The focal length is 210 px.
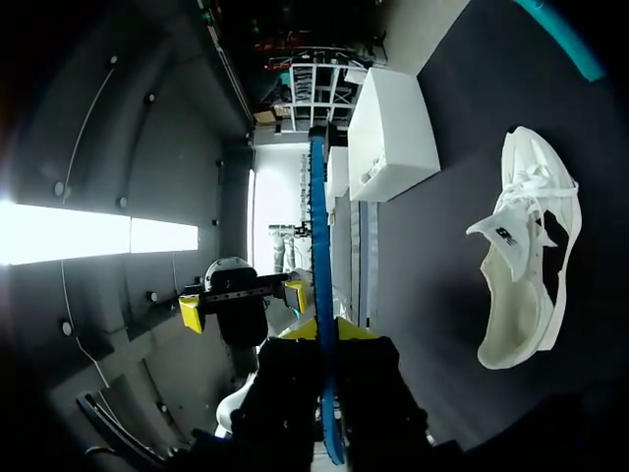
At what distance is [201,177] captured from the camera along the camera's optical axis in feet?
11.858

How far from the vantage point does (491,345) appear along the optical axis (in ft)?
0.507

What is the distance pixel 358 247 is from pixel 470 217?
3.134ft

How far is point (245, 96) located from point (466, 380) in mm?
5185

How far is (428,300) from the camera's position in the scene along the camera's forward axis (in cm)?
47.2

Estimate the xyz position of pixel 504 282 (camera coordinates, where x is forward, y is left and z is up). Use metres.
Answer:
(0.164, -0.194, -0.045)

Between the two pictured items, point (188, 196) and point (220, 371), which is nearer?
point (188, 196)

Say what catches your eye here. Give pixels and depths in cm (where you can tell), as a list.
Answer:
- white box [393, 133]: 38.2 cm
- insole [319, 226]
- shoe [531, 266]

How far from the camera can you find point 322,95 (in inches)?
139.66

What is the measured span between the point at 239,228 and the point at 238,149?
6.770 ft

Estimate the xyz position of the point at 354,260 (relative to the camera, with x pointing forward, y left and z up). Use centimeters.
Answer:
(137.7, -16.8, -12.1)

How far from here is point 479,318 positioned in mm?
281

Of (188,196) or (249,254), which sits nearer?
(188,196)

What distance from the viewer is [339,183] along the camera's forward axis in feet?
4.735

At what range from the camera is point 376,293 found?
0.891m

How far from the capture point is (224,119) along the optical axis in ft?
11.699

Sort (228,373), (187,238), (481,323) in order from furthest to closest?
(228,373) → (187,238) → (481,323)

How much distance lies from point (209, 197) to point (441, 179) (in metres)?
4.800
